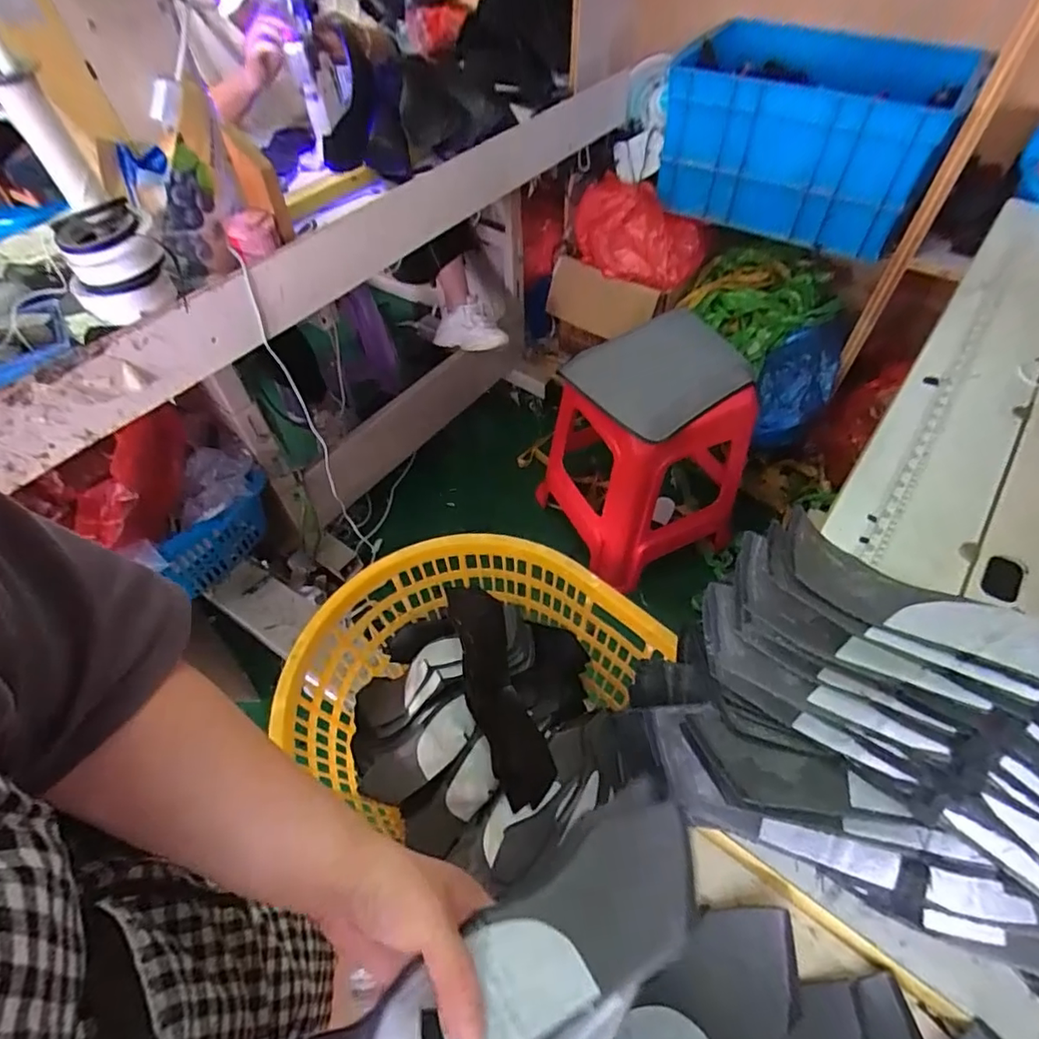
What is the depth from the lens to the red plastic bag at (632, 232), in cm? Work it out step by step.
Opposite edges: (573, 214), (706, 252)
True span across the view ≈ 36.6 cm
Span in the image = √((706 − 573)² + (252 − 214)²) = 138 px
Focal length ≈ 550 px
Depth = focal length × true span ÷ span in the image = 550 × 36.6 ÷ 138 = 145.9 cm
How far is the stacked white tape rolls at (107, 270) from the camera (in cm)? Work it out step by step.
Opposite edges: (97, 204), (135, 324)
True span across the view ≈ 16.7 cm
Span in the image = √((135 − 97)² + (324 − 204)²) = 126 px
Depth = focal length × true span ÷ span in the image = 550 × 16.7 ÷ 126 = 72.9 cm
